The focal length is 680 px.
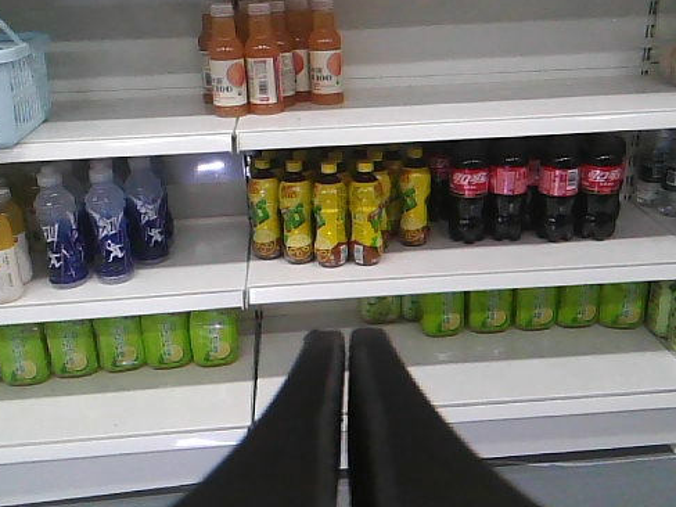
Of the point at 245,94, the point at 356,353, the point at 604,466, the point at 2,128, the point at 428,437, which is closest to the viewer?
the point at 428,437

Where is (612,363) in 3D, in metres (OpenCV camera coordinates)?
(0.571, 0.228, 1.448)

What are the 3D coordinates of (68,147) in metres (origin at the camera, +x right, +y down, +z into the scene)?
(-0.440, -0.174, 1.121)

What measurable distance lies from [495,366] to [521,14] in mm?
747

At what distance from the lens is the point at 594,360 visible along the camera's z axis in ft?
4.789

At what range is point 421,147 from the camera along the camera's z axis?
1.384 meters

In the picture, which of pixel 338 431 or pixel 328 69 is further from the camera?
pixel 328 69

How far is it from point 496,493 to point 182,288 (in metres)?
1.246

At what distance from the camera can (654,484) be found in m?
1.362

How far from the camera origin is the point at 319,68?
128.9cm

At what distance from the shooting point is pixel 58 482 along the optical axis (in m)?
1.346

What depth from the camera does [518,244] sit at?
1402mm

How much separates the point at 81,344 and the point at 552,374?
967 mm

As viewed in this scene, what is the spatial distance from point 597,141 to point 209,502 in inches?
55.17

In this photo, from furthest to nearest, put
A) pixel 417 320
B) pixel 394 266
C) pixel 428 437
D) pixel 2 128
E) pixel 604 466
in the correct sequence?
pixel 417 320 > pixel 604 466 > pixel 394 266 > pixel 2 128 > pixel 428 437

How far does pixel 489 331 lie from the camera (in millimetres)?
1563

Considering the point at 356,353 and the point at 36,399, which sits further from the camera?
the point at 36,399

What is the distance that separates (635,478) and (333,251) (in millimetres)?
740

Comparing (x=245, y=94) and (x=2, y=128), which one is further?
(x=245, y=94)

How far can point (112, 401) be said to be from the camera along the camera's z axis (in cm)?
139.1

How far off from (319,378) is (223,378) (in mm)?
1389

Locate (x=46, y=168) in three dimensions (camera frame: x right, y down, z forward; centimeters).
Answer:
(-51.6, -15.2, 121.9)

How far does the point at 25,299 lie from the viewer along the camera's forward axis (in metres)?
1.252
